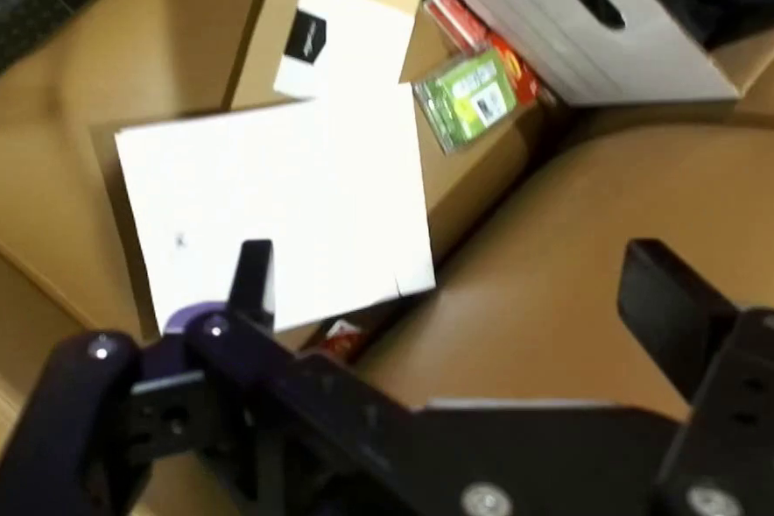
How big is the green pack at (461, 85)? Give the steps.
Real span ~ 9.2 cm
Edge pixels: (449, 60), (485, 131)
Apparent span = sqrt((485 - 449)**2 + (131 - 60)**2) = 80 px
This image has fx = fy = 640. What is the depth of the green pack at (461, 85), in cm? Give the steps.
Depth = focal length * real span / apparent span = 640 * 9.2 / 80 = 73.6 cm
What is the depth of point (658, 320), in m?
0.144
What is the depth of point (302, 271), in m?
0.694
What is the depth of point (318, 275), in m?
0.698
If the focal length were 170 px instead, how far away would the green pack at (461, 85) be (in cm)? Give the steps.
Depth = focal length * real span / apparent span = 170 * 9.2 / 80 = 19.5 cm
